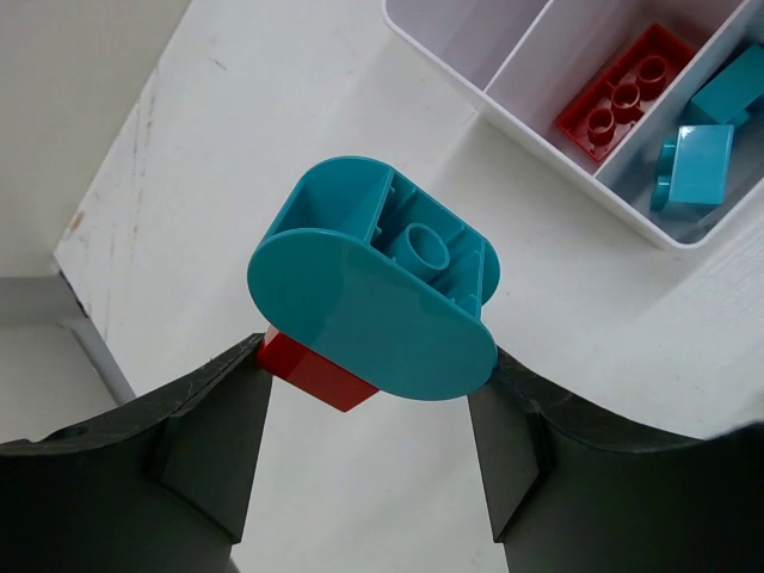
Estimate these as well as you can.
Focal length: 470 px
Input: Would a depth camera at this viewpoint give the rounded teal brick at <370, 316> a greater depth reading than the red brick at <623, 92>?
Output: no
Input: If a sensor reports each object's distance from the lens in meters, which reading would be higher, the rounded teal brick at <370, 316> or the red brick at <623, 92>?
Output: the red brick
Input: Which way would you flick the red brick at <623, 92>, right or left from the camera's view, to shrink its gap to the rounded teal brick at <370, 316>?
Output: left
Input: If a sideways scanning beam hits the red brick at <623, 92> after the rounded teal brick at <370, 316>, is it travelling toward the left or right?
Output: right
